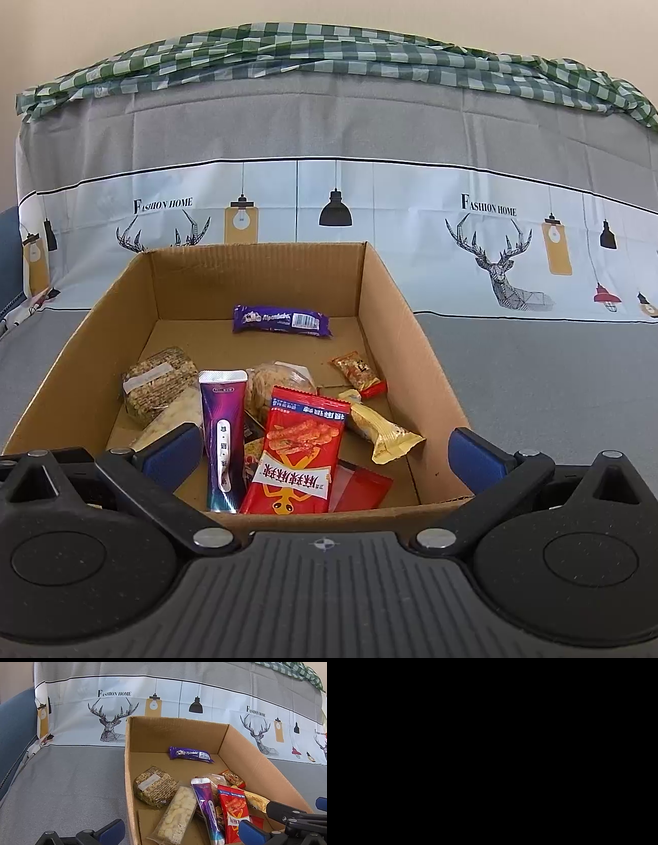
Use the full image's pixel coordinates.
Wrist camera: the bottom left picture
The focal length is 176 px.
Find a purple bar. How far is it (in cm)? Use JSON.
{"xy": [191, 754], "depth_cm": 45.5}
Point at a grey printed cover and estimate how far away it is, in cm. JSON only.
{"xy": [70, 786], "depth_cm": 33.8}
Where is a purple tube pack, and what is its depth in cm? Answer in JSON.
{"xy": [208, 809], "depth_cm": 28.6}
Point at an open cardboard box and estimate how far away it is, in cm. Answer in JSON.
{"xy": [248, 754], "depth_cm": 40.0}
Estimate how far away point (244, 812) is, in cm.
31.7
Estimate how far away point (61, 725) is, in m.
0.495
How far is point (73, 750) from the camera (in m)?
0.438
